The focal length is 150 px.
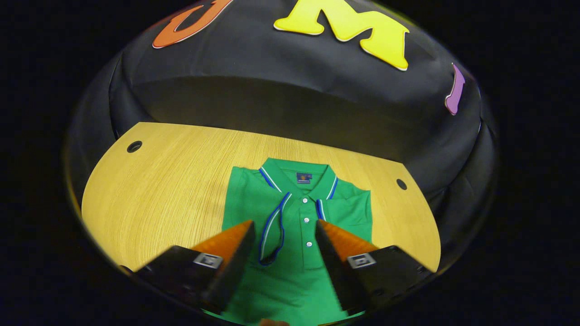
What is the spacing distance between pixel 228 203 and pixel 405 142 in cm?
54.4

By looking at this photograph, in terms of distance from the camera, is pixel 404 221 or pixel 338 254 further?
pixel 404 221

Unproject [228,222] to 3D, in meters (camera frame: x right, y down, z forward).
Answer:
(-0.091, 0.095, 0.190)

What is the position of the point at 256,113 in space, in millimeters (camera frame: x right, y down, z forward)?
(-77, -148, 323)

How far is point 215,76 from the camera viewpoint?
23.4 centimetres

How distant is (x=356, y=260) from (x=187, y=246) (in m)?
0.212

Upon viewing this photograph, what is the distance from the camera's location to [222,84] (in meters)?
0.251

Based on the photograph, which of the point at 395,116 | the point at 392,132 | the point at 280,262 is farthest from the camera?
the point at 392,132

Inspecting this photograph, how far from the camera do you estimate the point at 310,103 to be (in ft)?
0.974

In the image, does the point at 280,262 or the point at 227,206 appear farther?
the point at 227,206

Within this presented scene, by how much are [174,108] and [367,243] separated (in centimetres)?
50.6

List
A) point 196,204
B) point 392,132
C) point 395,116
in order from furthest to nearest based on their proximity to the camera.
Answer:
point 392,132 > point 395,116 > point 196,204

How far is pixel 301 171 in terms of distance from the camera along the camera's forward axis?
12.03 inches

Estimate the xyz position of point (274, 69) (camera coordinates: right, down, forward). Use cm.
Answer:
(-2.9, -22.8, 23.5)

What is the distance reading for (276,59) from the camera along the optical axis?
0.218 m

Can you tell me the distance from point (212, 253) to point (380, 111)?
0.426 meters

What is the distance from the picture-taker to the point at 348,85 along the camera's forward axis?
247 millimetres

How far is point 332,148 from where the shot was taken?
0.414 meters

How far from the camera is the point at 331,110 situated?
1.009 ft

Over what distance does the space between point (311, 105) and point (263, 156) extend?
0.568 feet

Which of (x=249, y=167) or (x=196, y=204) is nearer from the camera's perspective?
(x=196, y=204)

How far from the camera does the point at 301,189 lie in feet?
0.904

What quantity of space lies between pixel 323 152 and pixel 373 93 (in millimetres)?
225
